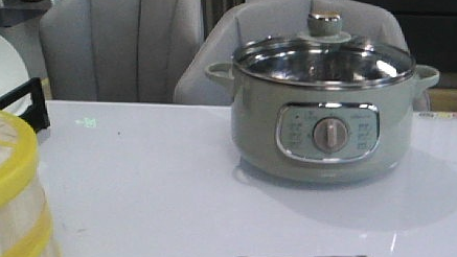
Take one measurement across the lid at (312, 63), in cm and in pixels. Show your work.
Real size: about 22.8 cm
Edge pixels: (234, 63), (414, 63)
Size in the image = 414 - 234 = 180 px
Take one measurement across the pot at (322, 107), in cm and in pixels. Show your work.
Real size: about 18.0 cm
Edge pixels: (320, 38), (328, 182)
Size in the image = sqrt((328 - 320)^2 + (182 - 38)^2) = 144 px
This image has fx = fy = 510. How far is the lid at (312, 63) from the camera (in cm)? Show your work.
Distance from the camera = focal length * real size / size in the image = 510 * 22.8 / 180 = 64.6 cm
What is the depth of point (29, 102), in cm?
75.5
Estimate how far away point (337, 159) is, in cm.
59.6
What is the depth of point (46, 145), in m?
0.74
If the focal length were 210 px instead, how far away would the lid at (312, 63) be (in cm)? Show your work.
Distance from the camera = focal length * real size / size in the image = 210 * 22.8 / 180 = 26.6 cm
